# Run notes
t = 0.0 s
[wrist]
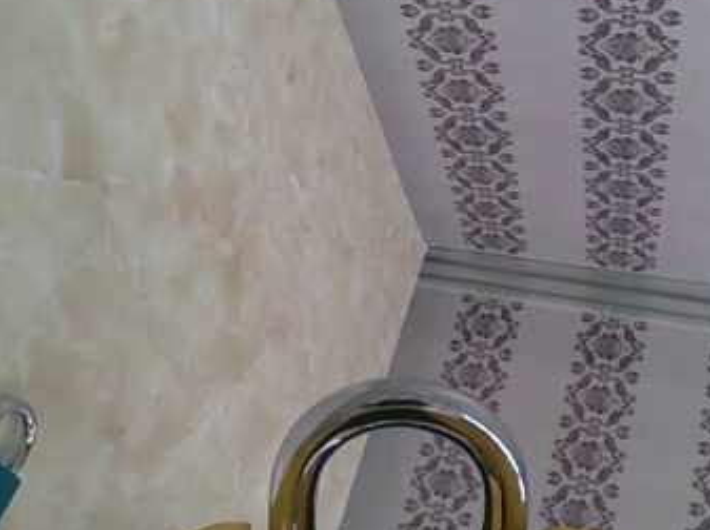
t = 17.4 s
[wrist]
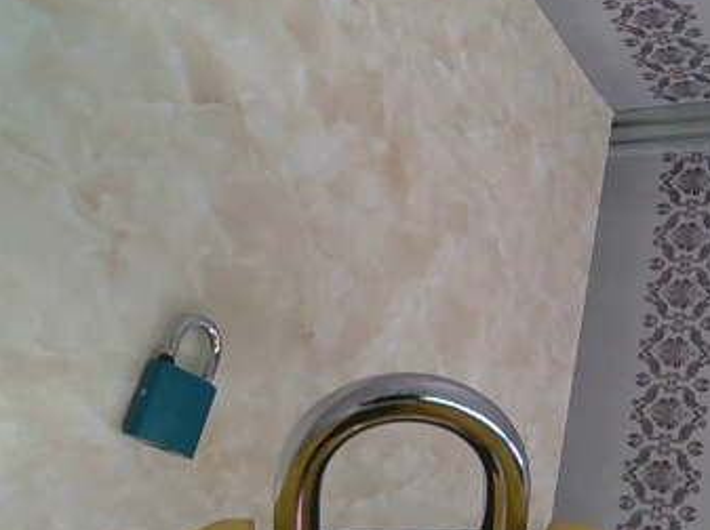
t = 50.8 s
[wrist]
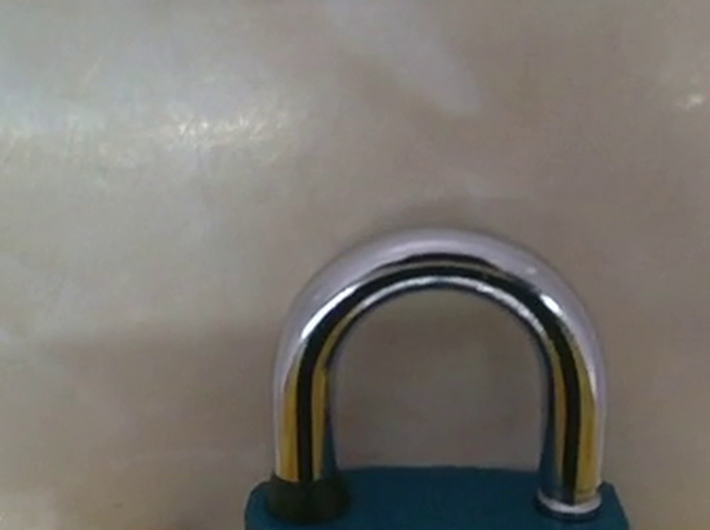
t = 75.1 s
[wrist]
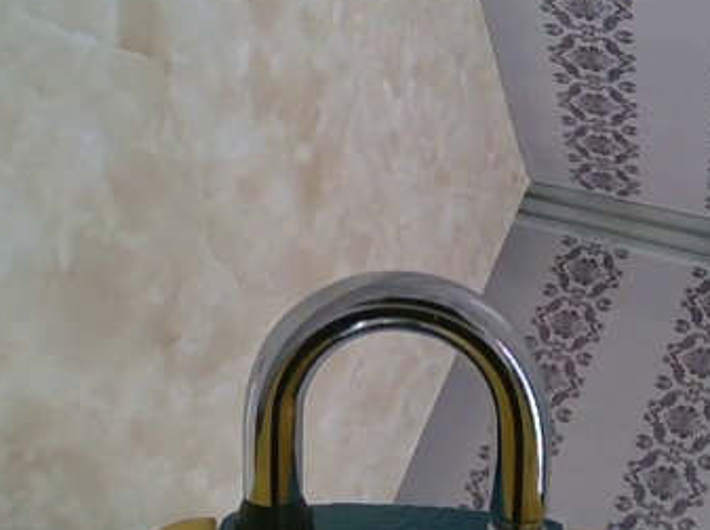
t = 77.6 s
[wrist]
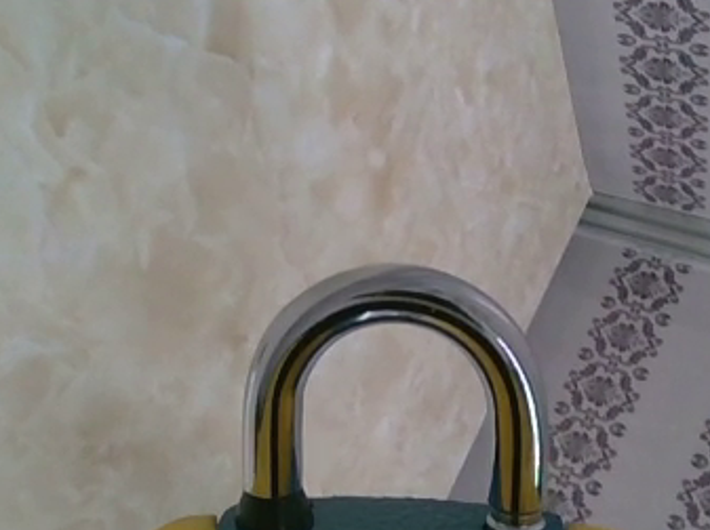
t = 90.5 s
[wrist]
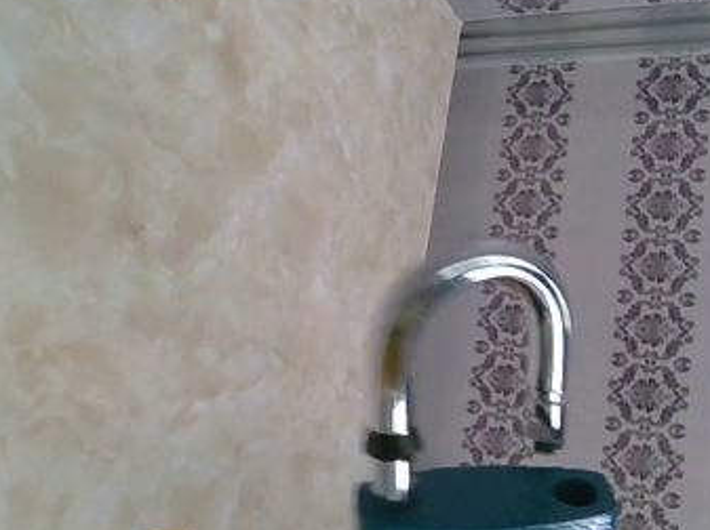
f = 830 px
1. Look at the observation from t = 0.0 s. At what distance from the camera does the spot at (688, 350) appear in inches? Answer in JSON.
{"value_in": 32.8}
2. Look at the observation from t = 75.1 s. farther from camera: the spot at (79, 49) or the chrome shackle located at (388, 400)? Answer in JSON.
{"value": "chrome shackle located at (388, 400)"}
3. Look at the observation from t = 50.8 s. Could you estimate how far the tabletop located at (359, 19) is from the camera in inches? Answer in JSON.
{"value_in": 3.0}
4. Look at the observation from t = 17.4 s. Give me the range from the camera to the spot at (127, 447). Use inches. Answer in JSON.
{"value_in": 14.2}
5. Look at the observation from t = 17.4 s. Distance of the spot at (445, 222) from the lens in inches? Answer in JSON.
{"value_in": 22.6}
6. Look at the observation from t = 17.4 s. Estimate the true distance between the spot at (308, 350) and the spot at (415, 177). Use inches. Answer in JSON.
{"value_in": 5.9}
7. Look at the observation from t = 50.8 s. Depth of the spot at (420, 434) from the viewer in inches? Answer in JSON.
{"value_in": 3.4}
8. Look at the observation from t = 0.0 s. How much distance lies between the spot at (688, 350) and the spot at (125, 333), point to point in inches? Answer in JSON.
{"value_in": 24.1}
